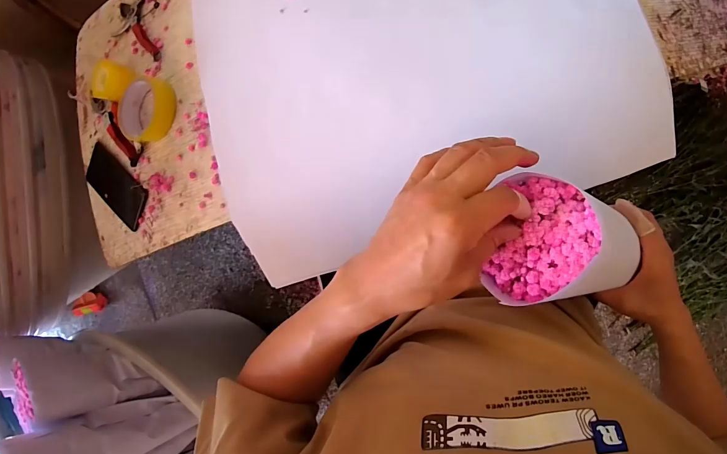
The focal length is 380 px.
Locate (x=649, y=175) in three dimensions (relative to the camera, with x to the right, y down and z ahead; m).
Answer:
(0.797, -0.132, 0.848)

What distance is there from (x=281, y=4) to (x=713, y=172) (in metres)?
1.212

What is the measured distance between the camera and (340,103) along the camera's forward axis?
43.9 cm

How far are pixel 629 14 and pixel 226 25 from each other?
54.8 centimetres

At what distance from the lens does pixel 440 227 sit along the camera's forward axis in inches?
9.35

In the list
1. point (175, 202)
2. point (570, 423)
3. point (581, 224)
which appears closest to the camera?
point (570, 423)

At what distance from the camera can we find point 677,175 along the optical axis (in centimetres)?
80.2

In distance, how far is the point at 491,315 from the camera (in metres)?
0.345

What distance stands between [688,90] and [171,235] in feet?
4.245

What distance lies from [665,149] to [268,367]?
0.552 meters

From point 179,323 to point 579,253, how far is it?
111.0 cm

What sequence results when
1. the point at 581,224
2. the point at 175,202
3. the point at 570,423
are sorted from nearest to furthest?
1. the point at 570,423
2. the point at 581,224
3. the point at 175,202

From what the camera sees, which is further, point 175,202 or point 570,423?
point 175,202

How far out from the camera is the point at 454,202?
9.60 inches

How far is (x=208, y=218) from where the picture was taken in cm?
51.1

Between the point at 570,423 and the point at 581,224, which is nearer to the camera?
the point at 570,423

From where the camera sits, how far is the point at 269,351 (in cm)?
33.8

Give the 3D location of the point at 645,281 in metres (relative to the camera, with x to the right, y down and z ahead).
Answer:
(0.294, 0.067, 0.324)

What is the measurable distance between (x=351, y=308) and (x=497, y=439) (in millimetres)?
137

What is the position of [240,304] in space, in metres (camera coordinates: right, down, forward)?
(-0.440, 0.273, 1.275)

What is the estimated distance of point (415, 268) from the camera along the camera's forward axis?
0.818ft

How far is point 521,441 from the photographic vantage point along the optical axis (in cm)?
20.6
